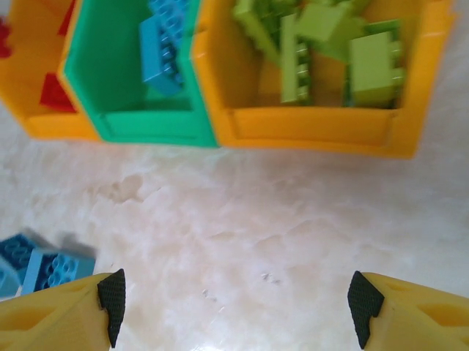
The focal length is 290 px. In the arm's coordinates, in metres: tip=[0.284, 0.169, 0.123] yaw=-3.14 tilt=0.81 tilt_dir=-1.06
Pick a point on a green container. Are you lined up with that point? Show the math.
Green container: pixel (127, 112)
Going straight down, the gripper lands at: (312, 267)
Error right in the picture ~ -0.127 m
Error up in the picture ~ 0.118 m
Picture right, in the arm's axes = (cos(yaw), sin(yaw)) = (cos(-3.14), sin(-3.14)) = (-1.000, -0.002)
Picture up, in the arm's axes = (-sin(yaw), cos(yaw)) = (0.002, -1.000)
Move = error right * picture right + error up * picture up = -0.127 * (-1.000, -0.002) + 0.118 * (0.002, -1.000) = (0.127, -0.118) m
Goal = tip + move = (0.284, 0.169) + (0.127, -0.118) = (0.411, 0.051) m
Length of the move = sqrt(0.127**2 + (-0.118)**2) = 0.173 m
Lined up (within 0.02 m)? 0.173 >= 0.02, so no
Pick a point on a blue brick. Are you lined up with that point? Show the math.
Blue brick: pixel (160, 72)
Going straight down, the gripper lands at: (312, 267)
Error right in the picture ~ -0.106 m
Error up in the picture ~ 0.154 m
Picture right, in the arm's axes = (cos(yaw), sin(yaw)) = (cos(-3.14), sin(-3.14)) = (-1.000, -0.002)
Picture up, in the arm's axes = (-sin(yaw), cos(yaw)) = (0.002, -1.000)
Move = error right * picture right + error up * picture up = -0.106 * (-1.000, -0.002) + 0.154 * (0.002, -1.000) = (0.106, -0.154) m
Goal = tip + move = (0.284, 0.169) + (0.106, -0.154) = (0.390, 0.015) m
Length of the move = sqrt(0.106**2 + (-0.154)**2) = 0.187 m
Lined up (within 0.02 m)? 0.187 >= 0.02, so no
